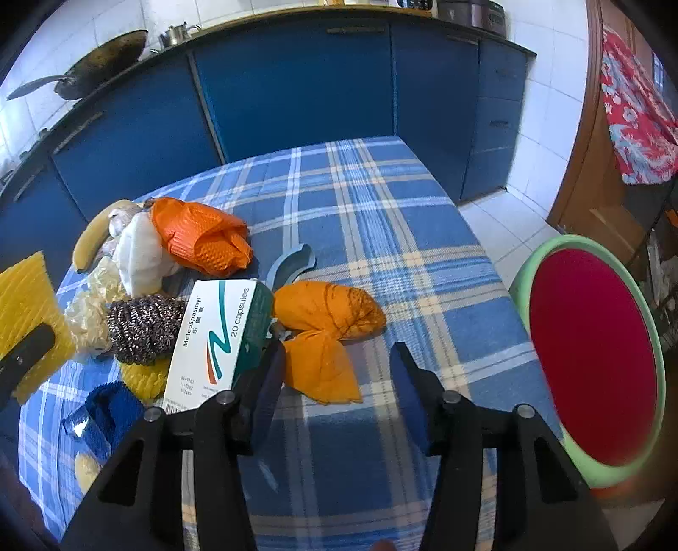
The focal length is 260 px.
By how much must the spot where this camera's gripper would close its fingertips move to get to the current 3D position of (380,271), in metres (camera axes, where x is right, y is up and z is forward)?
(0.028, 0.043, 0.044)

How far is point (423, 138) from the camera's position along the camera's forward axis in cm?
69.9

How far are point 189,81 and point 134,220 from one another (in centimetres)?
42.8

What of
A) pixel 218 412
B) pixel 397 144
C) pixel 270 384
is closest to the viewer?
pixel 218 412

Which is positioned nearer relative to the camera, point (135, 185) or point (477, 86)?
point (135, 185)

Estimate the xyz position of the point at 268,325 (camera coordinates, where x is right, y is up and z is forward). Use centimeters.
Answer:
(-3.7, -2.4, 13.4)

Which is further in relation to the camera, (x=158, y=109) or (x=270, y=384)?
(x=158, y=109)

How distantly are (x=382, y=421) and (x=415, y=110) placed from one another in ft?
2.56

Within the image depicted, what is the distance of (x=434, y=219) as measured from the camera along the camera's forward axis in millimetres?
202

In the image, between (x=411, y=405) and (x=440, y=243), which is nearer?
(x=411, y=405)

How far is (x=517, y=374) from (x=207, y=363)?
0.17m

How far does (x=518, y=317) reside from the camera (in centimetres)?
13.8

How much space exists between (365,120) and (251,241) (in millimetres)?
557

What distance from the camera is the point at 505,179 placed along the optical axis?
3.474 feet

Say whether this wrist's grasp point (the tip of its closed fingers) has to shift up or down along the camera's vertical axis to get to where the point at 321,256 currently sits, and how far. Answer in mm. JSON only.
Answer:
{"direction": "up", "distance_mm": 54}

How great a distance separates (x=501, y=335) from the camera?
13.3cm

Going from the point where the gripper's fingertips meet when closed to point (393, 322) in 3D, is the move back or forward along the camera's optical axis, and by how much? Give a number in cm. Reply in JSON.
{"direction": "forward", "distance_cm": 2.0}

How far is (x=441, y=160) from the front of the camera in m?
0.80

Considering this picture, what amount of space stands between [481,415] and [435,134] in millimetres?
864

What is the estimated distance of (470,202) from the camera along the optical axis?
107.0 centimetres

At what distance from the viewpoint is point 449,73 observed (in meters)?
0.55

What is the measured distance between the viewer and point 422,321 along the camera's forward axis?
147 mm

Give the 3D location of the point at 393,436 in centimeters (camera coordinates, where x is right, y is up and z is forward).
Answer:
(2.8, -7.7, 10.9)

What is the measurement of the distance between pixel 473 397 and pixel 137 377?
0.656 feet

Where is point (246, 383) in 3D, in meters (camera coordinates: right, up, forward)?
(-0.033, -0.037, 0.084)

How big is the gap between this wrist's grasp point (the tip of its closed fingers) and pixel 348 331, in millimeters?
12

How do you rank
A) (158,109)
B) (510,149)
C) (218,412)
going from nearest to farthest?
(218,412) < (158,109) < (510,149)
